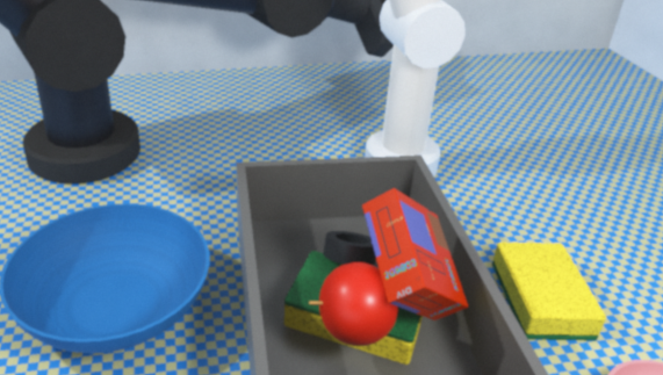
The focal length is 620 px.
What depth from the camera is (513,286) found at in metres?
0.597

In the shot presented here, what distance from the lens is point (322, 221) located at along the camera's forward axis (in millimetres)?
691

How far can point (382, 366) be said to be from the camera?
0.532m

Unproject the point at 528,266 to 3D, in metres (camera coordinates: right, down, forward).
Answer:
(0.186, 0.074, 0.612)

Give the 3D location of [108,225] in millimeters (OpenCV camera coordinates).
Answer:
(-224, 39, 609)

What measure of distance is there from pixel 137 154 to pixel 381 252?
0.412m

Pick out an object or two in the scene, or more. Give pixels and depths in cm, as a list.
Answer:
- box [413,257]: 47.0 cm
- sponge [547,291]: 58.4 cm
- bowl [105,276]: 59.0 cm

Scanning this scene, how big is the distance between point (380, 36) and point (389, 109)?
193 mm

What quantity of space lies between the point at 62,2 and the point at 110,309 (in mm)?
316

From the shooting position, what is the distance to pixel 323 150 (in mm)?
823

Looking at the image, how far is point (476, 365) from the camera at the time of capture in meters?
0.542

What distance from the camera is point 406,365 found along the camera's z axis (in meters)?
0.536

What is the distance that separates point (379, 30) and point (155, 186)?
15.45 inches

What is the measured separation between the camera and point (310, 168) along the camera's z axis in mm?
656

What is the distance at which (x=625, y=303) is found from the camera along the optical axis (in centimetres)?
62.4
